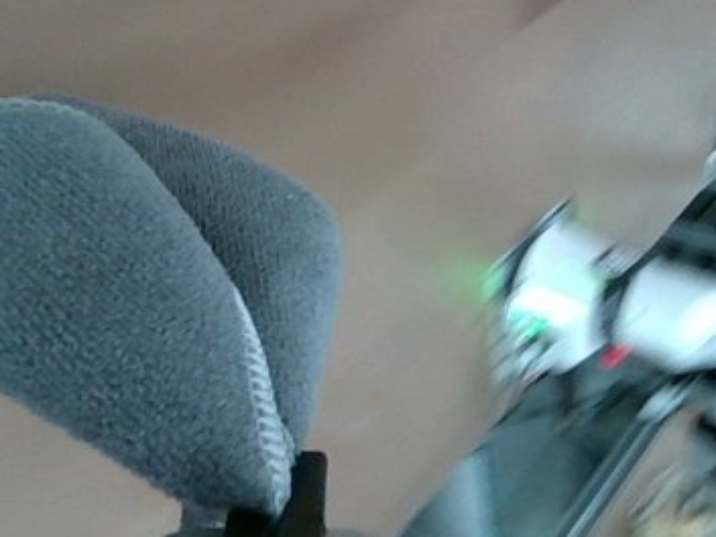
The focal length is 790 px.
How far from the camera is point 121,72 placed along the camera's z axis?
54.0 cm

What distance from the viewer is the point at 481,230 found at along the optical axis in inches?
37.58

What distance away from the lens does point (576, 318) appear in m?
0.93

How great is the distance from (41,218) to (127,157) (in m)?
0.02

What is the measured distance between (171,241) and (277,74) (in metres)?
0.53

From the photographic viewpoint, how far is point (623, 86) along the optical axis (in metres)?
1.13

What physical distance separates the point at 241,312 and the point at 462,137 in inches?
29.34

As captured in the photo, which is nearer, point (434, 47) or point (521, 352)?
point (434, 47)

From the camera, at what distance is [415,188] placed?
83.1 cm

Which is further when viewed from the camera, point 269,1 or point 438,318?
point 438,318

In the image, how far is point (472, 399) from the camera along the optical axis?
3.505ft

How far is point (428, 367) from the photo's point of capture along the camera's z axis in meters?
0.96

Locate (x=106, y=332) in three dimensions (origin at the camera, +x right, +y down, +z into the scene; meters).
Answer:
(-0.044, 0.011, 0.138)

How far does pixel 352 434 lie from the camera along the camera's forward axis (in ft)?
2.90

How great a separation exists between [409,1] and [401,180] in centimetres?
18.0

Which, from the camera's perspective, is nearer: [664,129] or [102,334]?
[102,334]

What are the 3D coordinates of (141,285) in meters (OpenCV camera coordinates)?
(-0.039, 0.003, 0.141)
